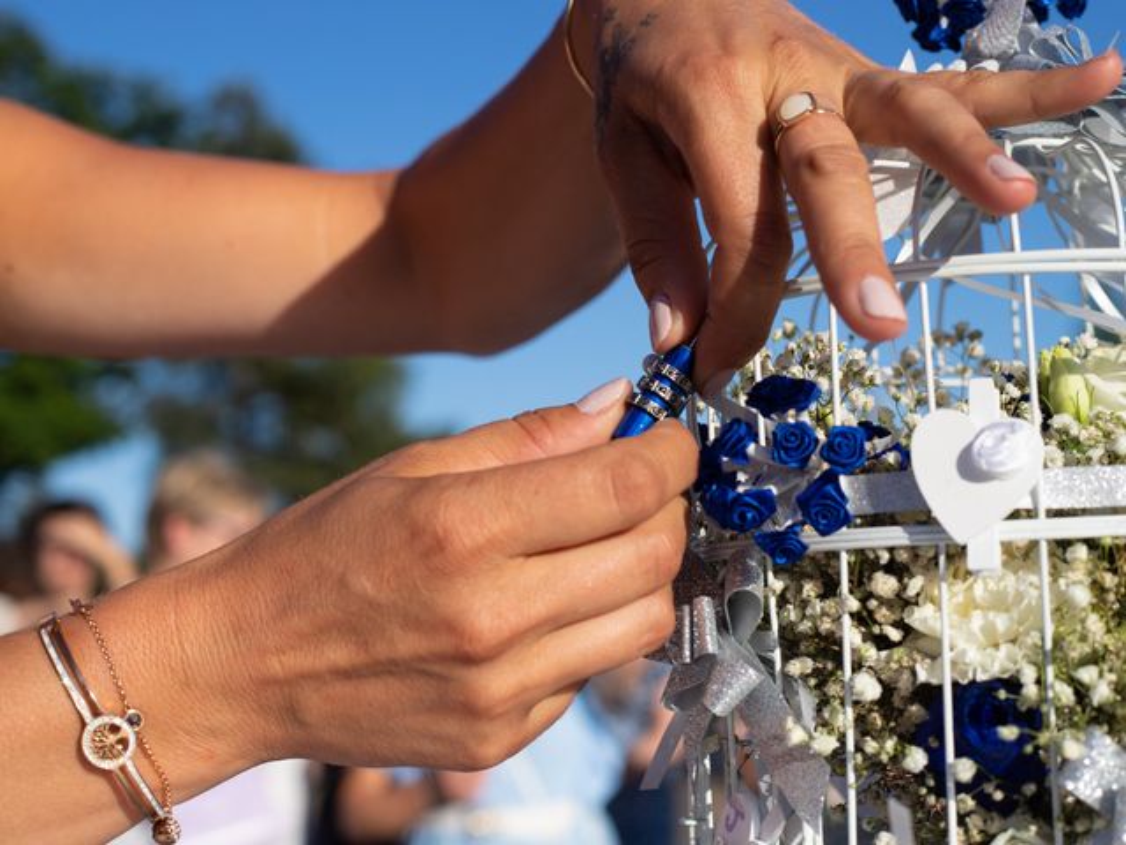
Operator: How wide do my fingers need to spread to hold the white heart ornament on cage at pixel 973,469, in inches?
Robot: 1.7 inches
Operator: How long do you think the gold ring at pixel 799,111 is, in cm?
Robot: 1.8 centimetres
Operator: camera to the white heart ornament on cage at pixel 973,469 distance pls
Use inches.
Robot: 26.1 inches
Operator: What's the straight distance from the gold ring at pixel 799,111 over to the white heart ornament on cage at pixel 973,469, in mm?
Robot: 133 millimetres
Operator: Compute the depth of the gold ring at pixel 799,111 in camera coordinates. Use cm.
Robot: 68.1 centimetres
